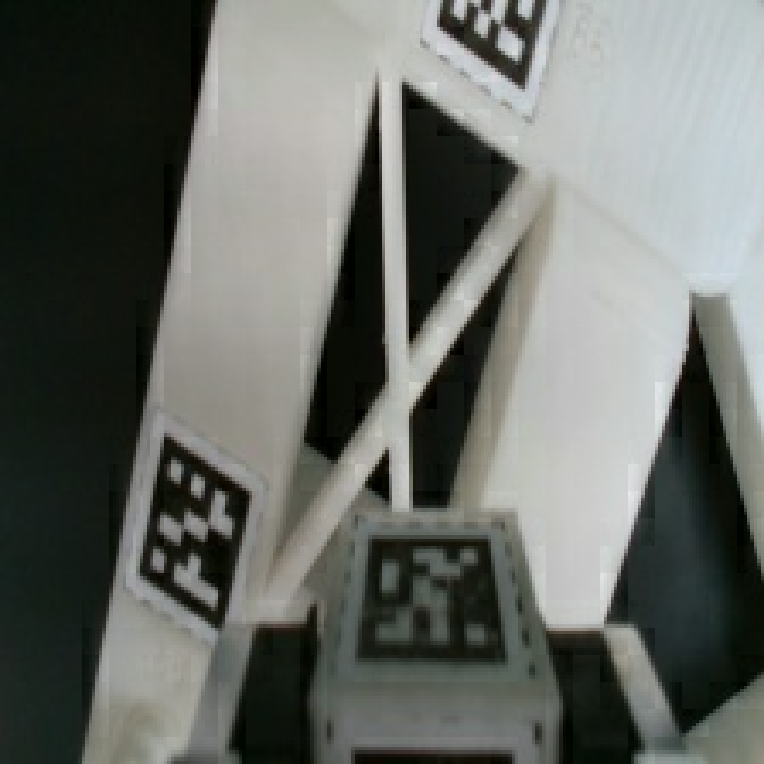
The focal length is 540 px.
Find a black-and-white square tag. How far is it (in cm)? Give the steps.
Location: (199, 506)
Edge pixels: (137, 516), (253, 542)
Span in pixels = sqrt((253 - 137)^2 + (542 - 516)^2) = 119 px
True span: about 2.7 cm
Depth = focal length * true span / span in pixels = 540 * 2.7 / 119 = 12.3 cm
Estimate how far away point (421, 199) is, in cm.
20.3
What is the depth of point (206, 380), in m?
0.12
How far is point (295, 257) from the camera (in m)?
0.12
